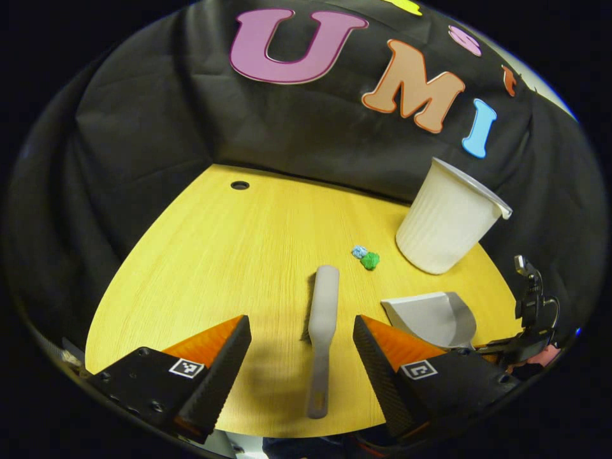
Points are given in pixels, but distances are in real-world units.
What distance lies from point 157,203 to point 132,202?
0.260ft

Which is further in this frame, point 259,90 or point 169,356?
point 259,90

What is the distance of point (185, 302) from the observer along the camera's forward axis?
24.3cm

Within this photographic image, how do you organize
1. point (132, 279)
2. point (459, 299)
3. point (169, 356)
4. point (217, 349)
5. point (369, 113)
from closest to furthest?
point (169, 356) → point (217, 349) → point (132, 279) → point (459, 299) → point (369, 113)

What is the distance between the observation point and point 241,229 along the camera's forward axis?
0.401 meters

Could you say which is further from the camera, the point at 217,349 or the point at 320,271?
the point at 320,271

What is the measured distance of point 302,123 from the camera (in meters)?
0.456

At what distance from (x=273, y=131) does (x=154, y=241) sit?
1.347 ft

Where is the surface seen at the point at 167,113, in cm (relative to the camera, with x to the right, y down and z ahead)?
(-33.3, -32.1, 32.9)

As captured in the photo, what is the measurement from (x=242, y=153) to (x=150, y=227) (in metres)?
0.344

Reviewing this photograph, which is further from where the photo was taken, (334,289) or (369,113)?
(369,113)

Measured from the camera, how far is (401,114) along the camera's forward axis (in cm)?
42.0

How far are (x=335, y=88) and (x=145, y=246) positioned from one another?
0.565m

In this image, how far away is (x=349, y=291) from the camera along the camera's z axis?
335mm

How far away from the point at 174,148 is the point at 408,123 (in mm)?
635

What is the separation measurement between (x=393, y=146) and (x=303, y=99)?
0.292 meters

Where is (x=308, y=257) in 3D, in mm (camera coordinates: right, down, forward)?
(4, 60, 382)

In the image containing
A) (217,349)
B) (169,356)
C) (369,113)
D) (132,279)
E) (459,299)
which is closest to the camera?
(169,356)

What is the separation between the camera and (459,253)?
0.354 metres

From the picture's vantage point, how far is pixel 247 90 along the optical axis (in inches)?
14.34

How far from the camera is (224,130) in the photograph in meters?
0.458

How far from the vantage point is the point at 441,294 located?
353 millimetres

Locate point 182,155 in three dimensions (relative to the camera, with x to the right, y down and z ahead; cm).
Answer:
(-33.9, -23.3, 45.4)
